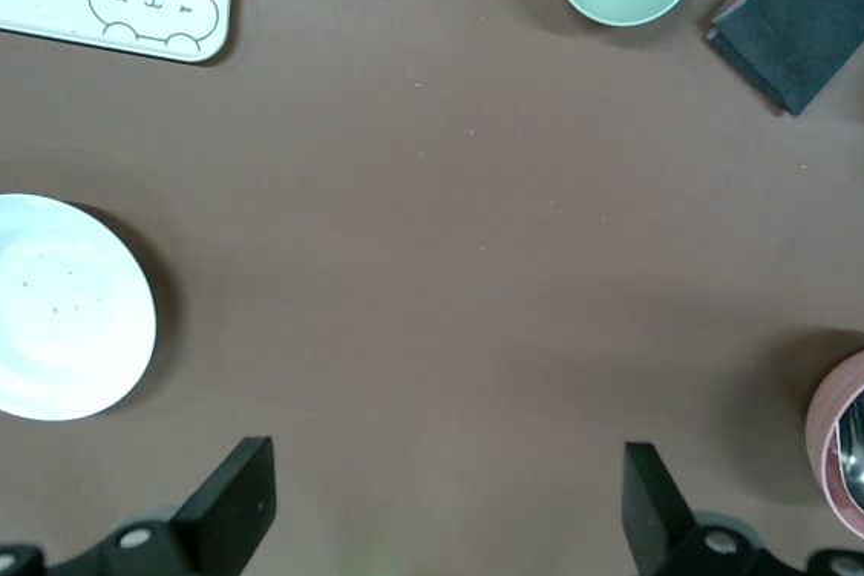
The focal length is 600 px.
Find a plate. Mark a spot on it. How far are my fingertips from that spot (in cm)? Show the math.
Where the fingertips would meet: pixel (453, 455), depth ≈ 16.4 cm
Plate: pixel (75, 294), depth ≈ 58.0 cm
Ahead = object depth - fingertip depth = 58.0 - 16.4 = 41.6 cm
Right of the fingertips ≈ -40.1 cm
Down from the fingertips ≈ -0.5 cm
Straight-line distance = sqrt(ahead^2 + right^2 + down^2) = sqrt(41.6^2 + (-40.1)^2 + (-0.5)^2) = 57.8 cm
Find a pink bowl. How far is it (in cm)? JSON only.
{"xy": [854, 374], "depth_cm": 53.5}
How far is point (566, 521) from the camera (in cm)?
64.4
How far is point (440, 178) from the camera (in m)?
0.565
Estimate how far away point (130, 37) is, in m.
0.533
